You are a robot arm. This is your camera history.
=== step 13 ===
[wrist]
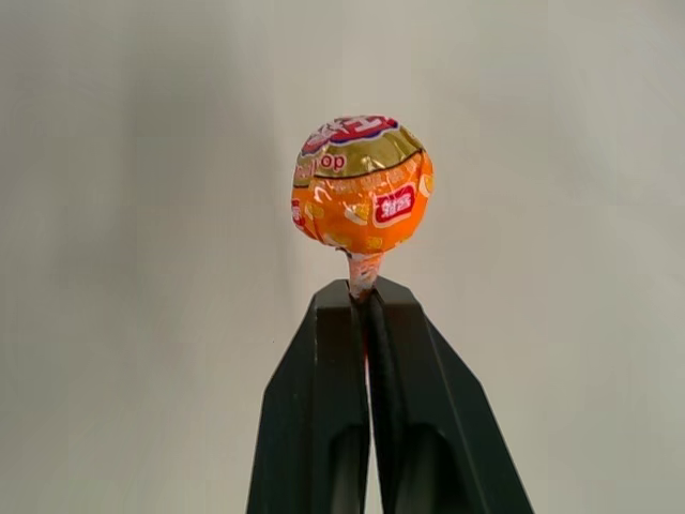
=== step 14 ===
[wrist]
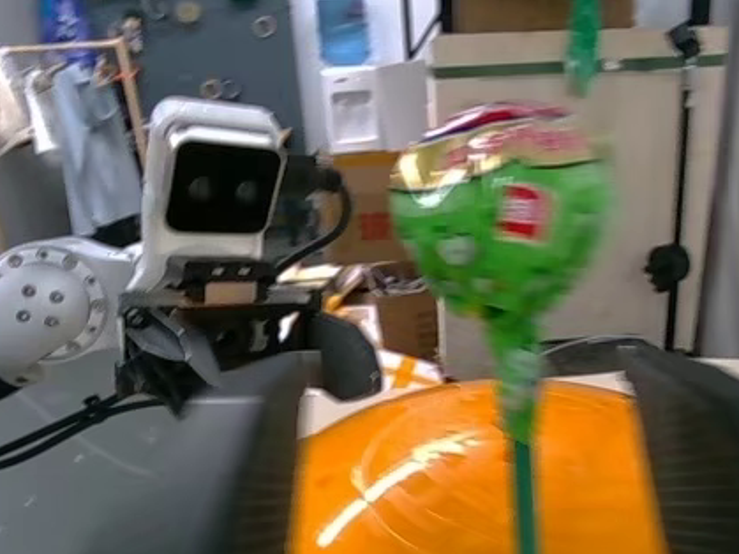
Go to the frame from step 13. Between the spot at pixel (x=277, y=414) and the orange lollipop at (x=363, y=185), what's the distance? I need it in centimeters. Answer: 4.2
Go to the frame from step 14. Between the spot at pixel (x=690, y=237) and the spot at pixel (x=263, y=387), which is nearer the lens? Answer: spot at pixel (x=263, y=387)
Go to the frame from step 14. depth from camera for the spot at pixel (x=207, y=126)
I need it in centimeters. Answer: 26.5
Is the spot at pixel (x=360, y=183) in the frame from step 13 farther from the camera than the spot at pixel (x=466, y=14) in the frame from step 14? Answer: No.
